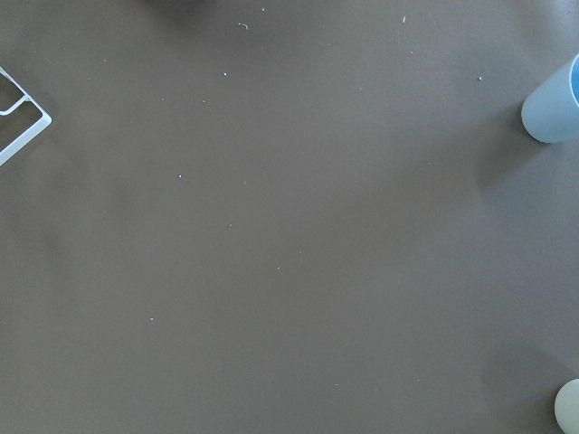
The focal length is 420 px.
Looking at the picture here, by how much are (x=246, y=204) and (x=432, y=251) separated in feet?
0.603

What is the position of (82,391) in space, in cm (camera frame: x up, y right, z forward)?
(-14.8, -17.8, 36.0)

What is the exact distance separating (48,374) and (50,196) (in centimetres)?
15.6

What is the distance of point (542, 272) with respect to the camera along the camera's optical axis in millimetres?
411

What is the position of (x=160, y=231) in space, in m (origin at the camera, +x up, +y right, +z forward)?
(-0.011, -0.118, 0.384)

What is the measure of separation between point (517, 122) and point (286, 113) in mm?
237

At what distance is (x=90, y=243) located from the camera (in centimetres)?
37.7

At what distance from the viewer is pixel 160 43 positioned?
0.408 metres

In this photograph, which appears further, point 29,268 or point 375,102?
point 375,102

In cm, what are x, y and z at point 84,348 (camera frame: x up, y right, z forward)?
(-11.2, -17.8, 36.5)

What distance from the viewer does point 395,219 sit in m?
0.405

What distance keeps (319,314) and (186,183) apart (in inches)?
6.79

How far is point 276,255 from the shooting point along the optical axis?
0.391 m

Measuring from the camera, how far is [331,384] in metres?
0.379

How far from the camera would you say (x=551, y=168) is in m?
0.428

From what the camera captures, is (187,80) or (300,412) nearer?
(300,412)

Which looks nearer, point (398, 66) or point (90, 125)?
point (90, 125)

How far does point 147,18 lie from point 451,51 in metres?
0.308

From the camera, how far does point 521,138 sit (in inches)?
16.89

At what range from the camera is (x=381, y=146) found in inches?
16.30
